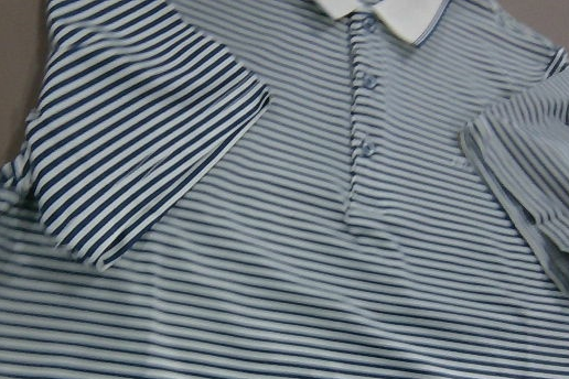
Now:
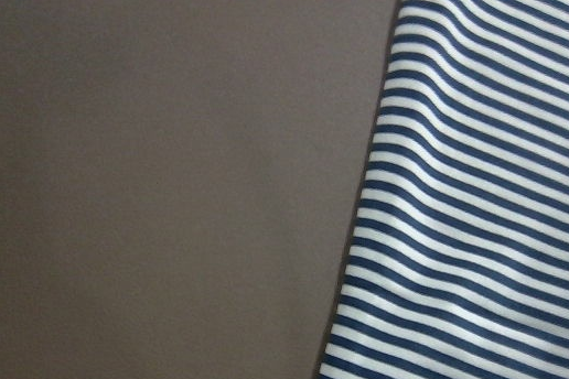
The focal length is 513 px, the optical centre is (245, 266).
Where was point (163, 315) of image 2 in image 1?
out of view
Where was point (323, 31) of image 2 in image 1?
out of view
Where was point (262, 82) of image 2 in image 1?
out of view
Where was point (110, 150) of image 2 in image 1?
out of view
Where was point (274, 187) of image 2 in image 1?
out of view
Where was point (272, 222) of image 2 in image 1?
out of view
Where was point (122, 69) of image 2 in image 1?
out of view
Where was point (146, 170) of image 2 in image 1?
out of view
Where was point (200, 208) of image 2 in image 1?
out of view
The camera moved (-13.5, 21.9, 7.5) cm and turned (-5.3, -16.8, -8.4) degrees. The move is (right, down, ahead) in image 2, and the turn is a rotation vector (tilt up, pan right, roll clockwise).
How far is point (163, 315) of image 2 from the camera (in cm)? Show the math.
In image 1: out of view, so can't triangulate
Depth by eye ≈ 16.1 cm
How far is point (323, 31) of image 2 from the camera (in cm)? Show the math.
In image 1: out of view, so can't triangulate
Depth by eye ≈ 17.6 cm
